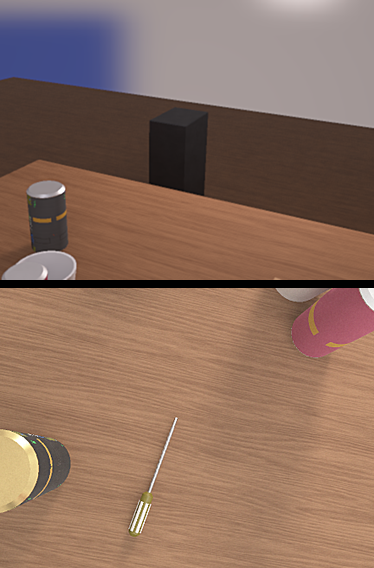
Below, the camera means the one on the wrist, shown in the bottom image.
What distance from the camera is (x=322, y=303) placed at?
1.115ft

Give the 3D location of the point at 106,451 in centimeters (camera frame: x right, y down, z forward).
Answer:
(-8.1, 2.4, 37.6)

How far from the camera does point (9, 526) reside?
0.36 metres

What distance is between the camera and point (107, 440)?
37.7 cm

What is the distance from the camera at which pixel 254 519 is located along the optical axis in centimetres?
39.3

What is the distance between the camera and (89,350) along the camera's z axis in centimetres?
38.0

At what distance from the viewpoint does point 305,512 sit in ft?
1.32

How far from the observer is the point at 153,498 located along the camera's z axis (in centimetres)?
38.0

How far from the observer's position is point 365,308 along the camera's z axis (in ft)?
0.94

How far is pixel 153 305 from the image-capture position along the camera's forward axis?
39.3 cm

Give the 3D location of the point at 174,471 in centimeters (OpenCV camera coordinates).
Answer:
(-1.3, 4.5, 38.5)

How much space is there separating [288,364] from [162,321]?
147 millimetres

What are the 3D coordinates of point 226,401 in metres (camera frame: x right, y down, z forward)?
(0.042, -0.028, 0.397)
